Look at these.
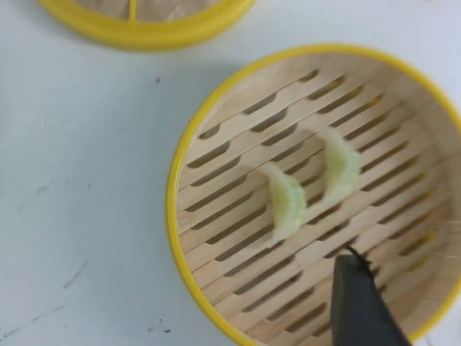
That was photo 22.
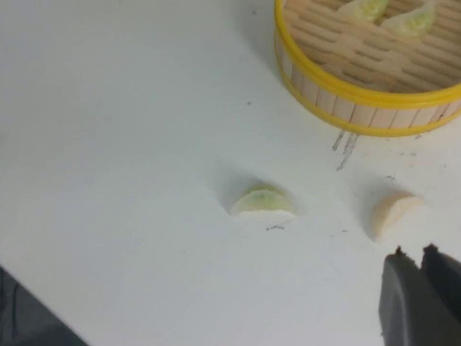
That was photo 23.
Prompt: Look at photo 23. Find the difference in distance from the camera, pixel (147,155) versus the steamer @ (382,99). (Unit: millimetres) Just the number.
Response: 70

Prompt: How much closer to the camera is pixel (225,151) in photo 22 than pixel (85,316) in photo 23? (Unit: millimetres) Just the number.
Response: 66

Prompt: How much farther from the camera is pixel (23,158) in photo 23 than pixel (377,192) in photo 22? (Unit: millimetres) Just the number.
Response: 134

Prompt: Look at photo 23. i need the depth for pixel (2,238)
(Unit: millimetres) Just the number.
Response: 427

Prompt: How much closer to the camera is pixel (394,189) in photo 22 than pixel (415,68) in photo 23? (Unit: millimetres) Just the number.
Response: 97

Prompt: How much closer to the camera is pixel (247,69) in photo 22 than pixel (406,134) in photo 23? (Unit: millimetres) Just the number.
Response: 134

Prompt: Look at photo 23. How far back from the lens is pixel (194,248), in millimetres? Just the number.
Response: 403

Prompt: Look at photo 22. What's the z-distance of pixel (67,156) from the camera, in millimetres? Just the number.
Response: 343

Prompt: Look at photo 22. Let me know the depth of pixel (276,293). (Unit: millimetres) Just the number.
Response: 315

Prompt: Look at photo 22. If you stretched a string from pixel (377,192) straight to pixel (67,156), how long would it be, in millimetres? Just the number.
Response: 240

